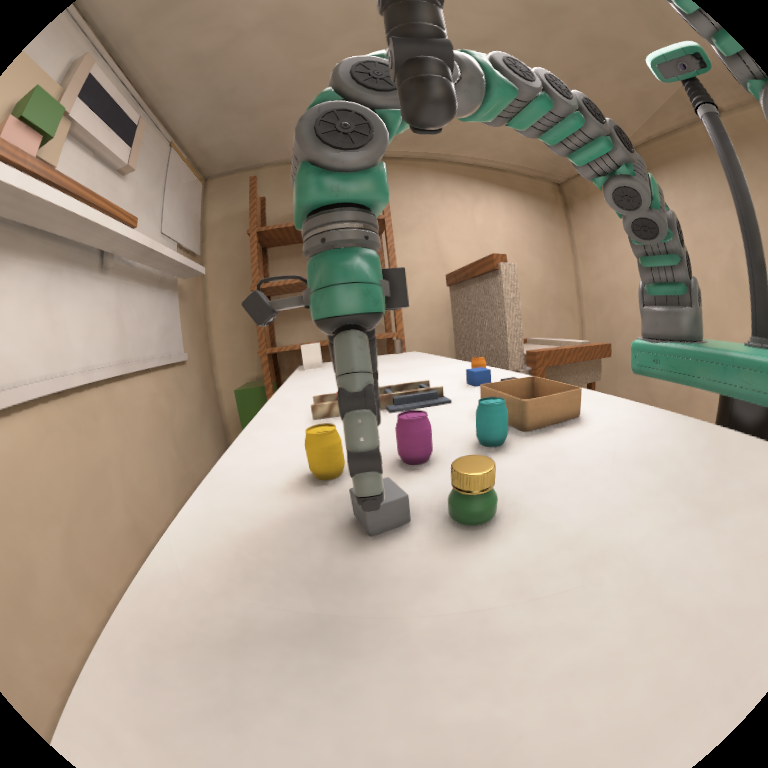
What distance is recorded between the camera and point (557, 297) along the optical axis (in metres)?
2.790

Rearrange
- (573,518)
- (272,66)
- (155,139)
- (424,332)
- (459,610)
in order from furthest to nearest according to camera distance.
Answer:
1. (424,332)
2. (155,139)
3. (272,66)
4. (573,518)
5. (459,610)

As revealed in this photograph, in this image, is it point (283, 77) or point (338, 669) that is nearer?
point (338, 669)

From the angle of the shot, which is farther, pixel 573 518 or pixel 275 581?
pixel 573 518

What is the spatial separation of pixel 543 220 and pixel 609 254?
0.827 meters

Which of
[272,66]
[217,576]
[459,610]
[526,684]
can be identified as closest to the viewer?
[526,684]

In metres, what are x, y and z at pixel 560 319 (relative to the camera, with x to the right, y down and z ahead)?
(1.957, -0.715, 2.838)

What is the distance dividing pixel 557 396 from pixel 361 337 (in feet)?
1.153

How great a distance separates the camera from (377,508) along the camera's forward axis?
158mm

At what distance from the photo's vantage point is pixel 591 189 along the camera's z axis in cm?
216.9

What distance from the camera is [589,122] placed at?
0.734 ft

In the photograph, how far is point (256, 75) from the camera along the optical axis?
0.941 m

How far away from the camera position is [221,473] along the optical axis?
35.8 cm

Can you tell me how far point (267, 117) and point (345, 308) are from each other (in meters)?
2.353

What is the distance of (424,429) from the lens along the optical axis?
0.338 metres

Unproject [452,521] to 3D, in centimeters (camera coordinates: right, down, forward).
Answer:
(5.9, 11.8, 23.1)

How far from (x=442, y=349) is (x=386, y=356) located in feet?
3.336

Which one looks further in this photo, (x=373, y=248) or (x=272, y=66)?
(x=272, y=66)

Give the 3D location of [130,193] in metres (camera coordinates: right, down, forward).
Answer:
(-1.350, -1.015, 0.927)

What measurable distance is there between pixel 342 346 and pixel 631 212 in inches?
21.92

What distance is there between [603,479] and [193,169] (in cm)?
291.1

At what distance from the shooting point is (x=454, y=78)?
16.9 centimetres

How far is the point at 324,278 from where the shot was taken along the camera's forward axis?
0.579 feet
